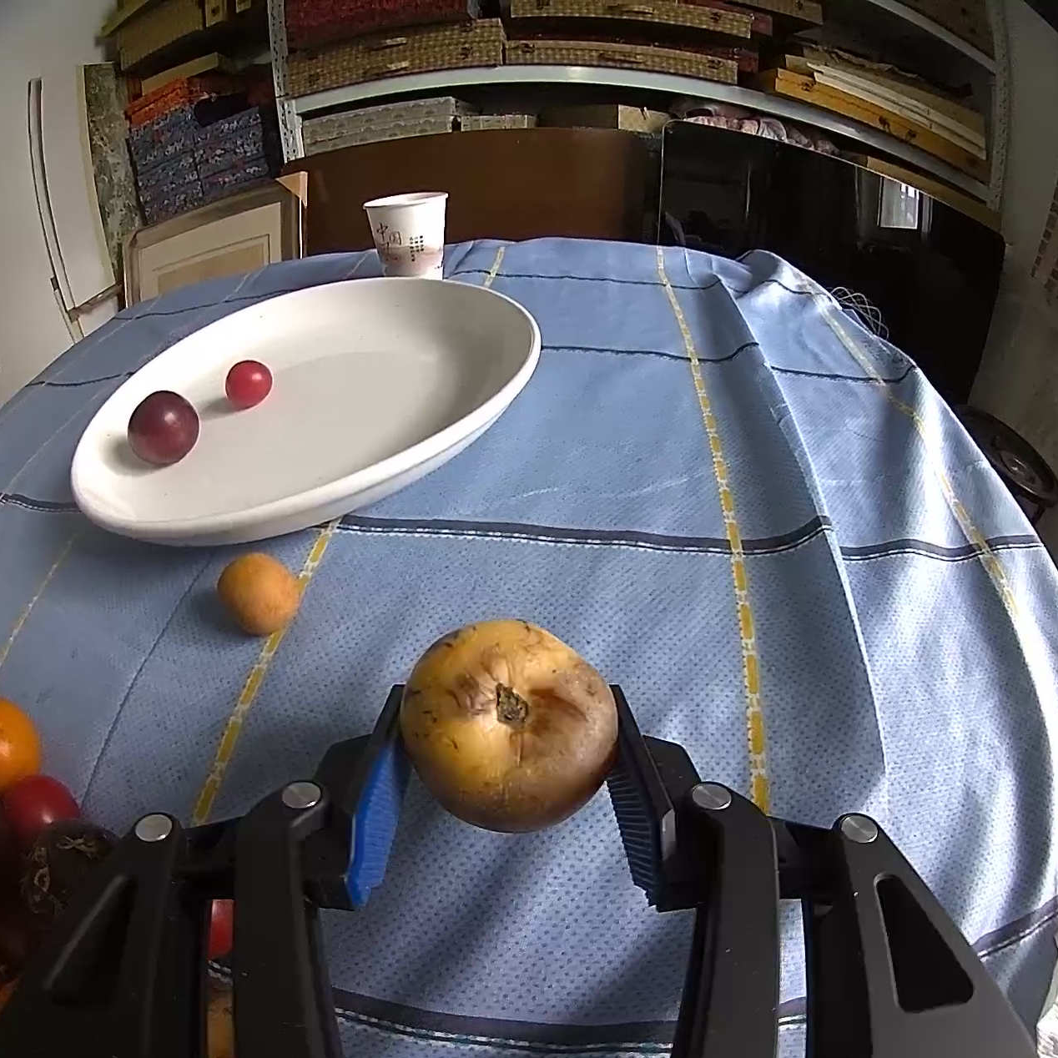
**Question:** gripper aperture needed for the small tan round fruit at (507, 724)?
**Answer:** 4.4 cm

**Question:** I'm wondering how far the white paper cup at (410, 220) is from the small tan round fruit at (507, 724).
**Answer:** 41.5 cm

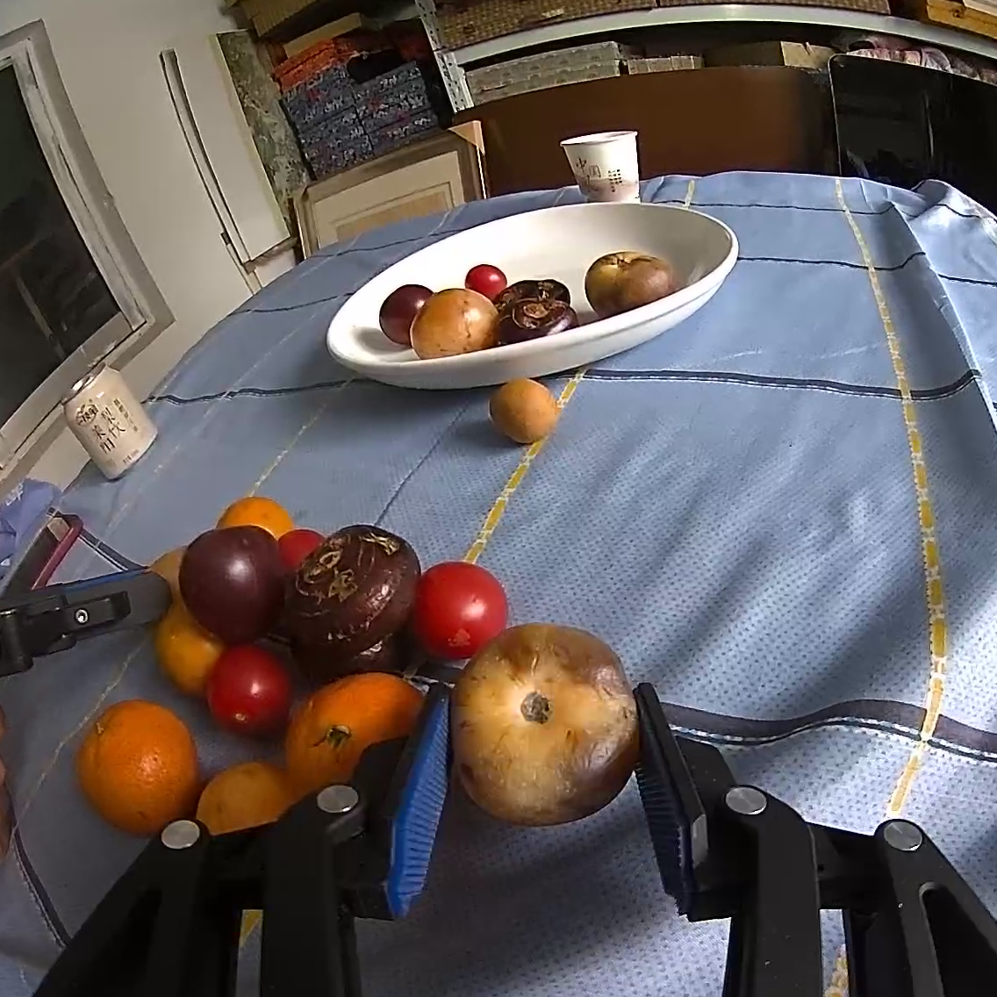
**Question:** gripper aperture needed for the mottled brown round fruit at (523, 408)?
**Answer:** 2.7 cm

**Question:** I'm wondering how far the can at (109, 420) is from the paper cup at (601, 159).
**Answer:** 48.4 cm

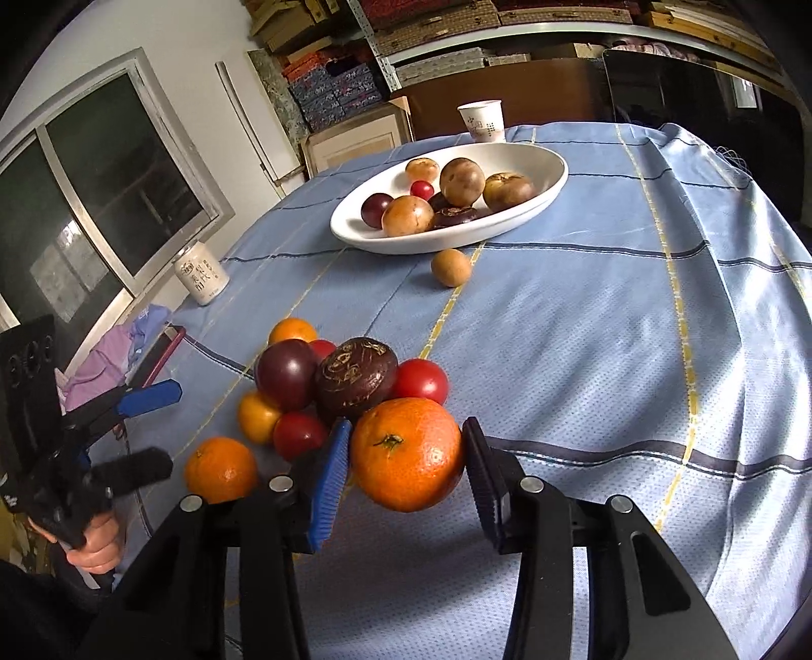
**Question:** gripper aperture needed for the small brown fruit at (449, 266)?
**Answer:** 2.7 cm

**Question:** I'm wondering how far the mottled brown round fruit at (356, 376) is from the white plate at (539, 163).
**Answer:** 31.4 cm

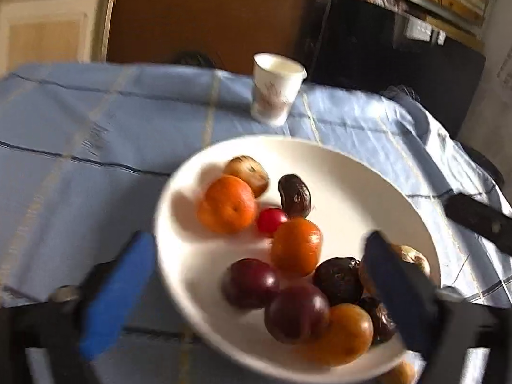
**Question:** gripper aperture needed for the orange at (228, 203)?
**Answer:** 4.4 cm

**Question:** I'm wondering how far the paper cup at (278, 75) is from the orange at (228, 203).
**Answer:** 21.3 cm

